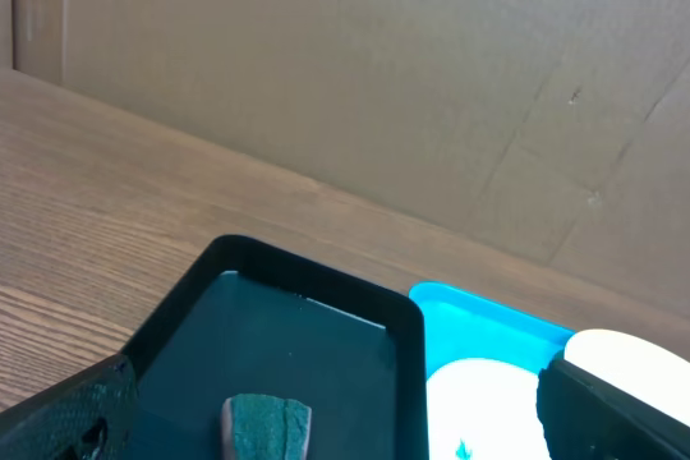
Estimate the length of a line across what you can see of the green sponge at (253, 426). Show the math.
Real span: about 4.9 cm
Edge pixels: (222, 426), (309, 426)
Span in pixels = 309 - 222 = 87 px
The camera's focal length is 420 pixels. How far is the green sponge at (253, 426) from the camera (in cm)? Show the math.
Depth = focal length * real span / span in pixels = 420 * 4.9 / 87 = 23.7 cm
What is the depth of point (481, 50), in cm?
52.9
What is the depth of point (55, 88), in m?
0.598
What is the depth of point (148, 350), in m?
0.263
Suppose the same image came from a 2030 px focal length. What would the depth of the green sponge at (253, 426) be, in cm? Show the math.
Depth = focal length * real span / span in pixels = 2030 * 4.9 / 87 = 114.3 cm
